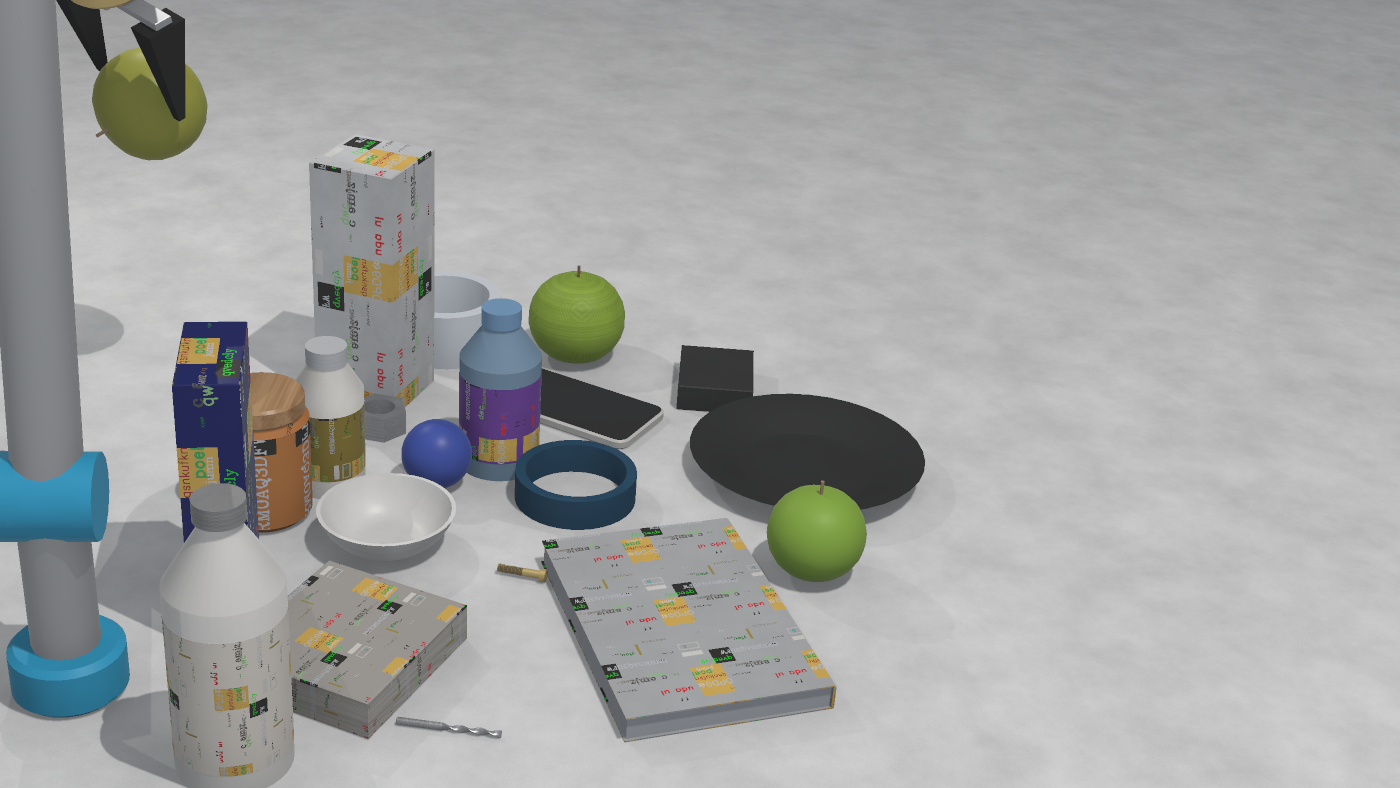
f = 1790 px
The plate at pixel (806,449) appears at a camera distance of 1.44 metres.
Looking through the camera, the bolt at pixel (524,572) is about 1.25 metres away.
Of the surface at (1364,62) and the surface at (630,576), the one nearer the lens is the surface at (630,576).
